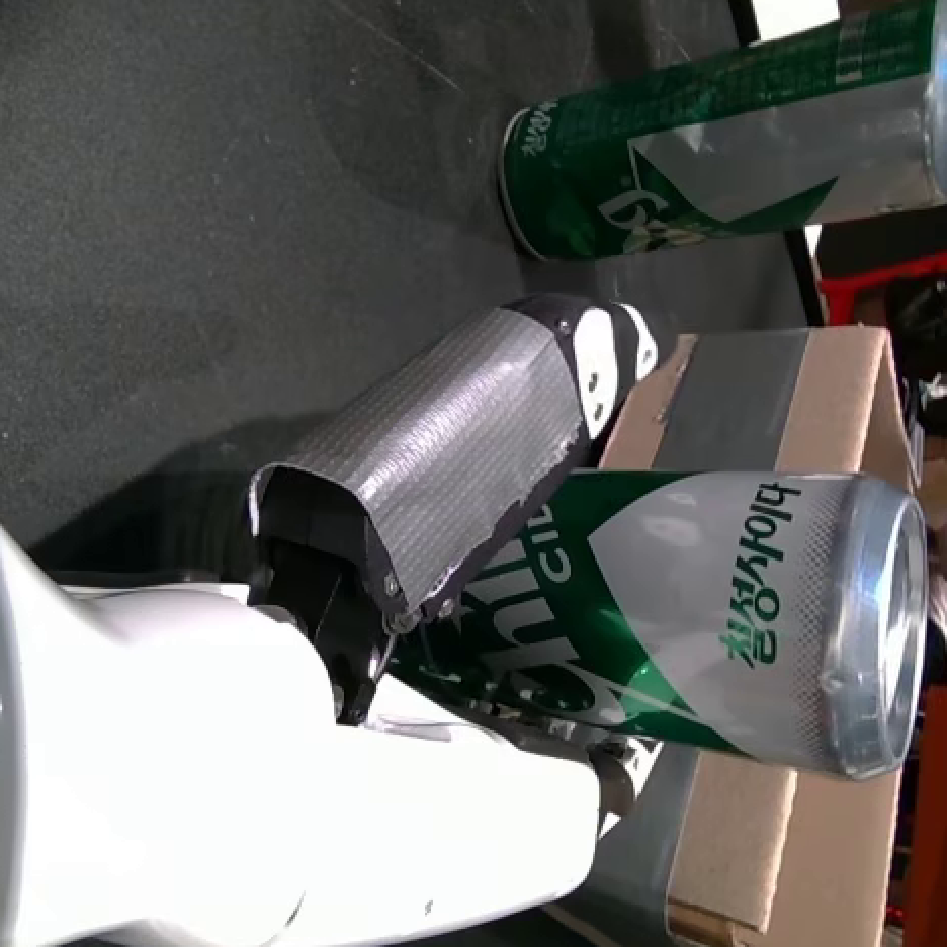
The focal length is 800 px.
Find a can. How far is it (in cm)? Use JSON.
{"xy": [842, 120], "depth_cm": 19.6}
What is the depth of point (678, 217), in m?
0.236
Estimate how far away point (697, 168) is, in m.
0.223
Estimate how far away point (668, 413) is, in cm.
30.9
